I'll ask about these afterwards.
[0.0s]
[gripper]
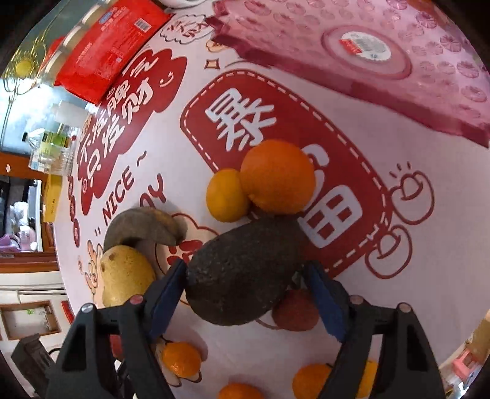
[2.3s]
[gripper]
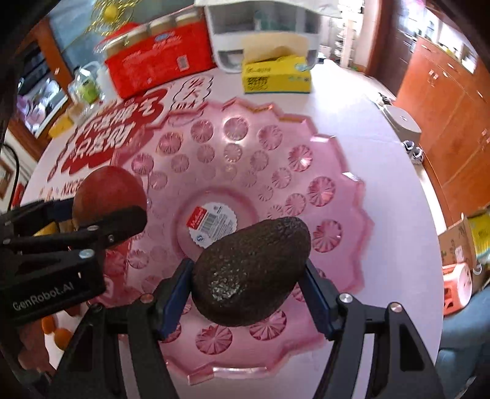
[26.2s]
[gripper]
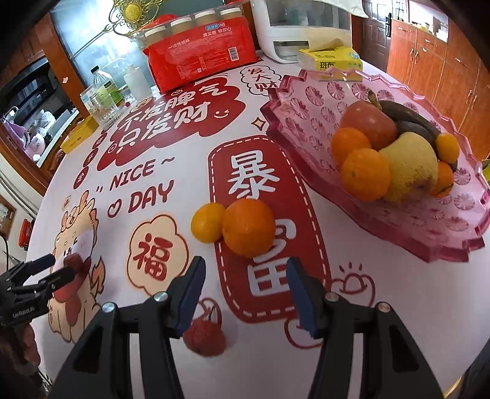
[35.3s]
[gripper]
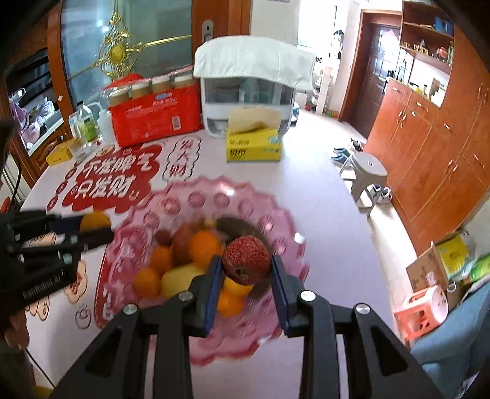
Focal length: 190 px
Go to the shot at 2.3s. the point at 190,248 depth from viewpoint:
7.5 in.
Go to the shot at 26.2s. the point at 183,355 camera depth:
4.7 in.
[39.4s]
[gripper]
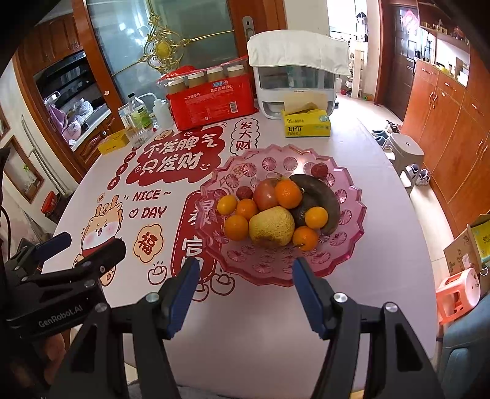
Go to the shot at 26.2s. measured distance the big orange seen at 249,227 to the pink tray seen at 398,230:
3.8 in.
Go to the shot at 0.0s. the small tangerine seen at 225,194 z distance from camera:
4.6 in.
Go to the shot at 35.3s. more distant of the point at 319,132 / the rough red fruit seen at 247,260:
The point at 319,132.
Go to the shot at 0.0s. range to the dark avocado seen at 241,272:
3.6 in.
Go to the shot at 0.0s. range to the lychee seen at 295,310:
4.0 in.
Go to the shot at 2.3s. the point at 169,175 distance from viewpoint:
8.4 in.
